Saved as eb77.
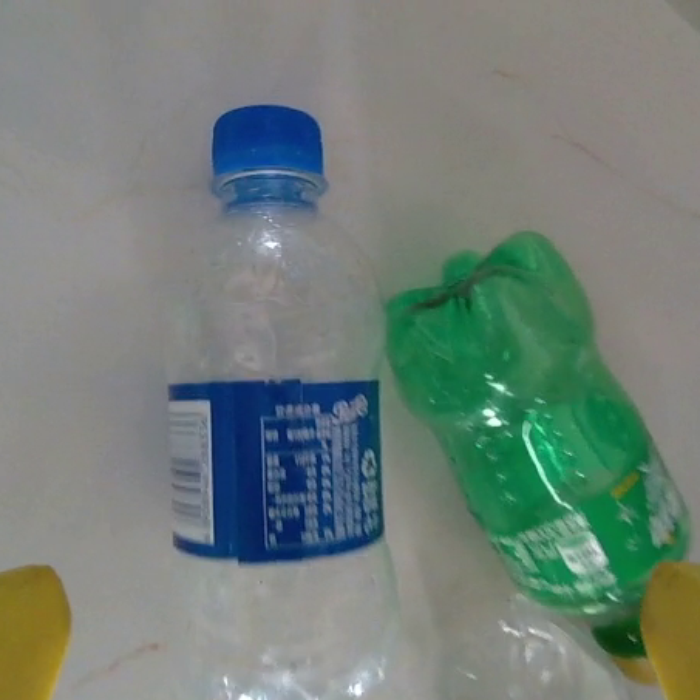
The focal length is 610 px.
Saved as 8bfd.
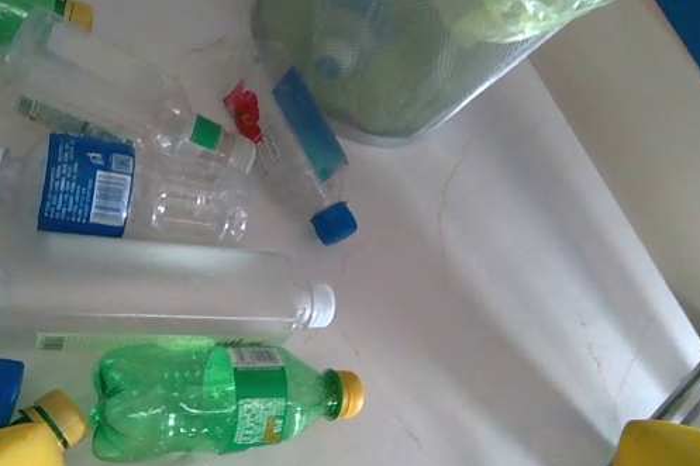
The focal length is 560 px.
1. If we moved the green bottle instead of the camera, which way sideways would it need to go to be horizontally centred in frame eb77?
Left.
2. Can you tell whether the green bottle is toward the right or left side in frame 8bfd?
Left.
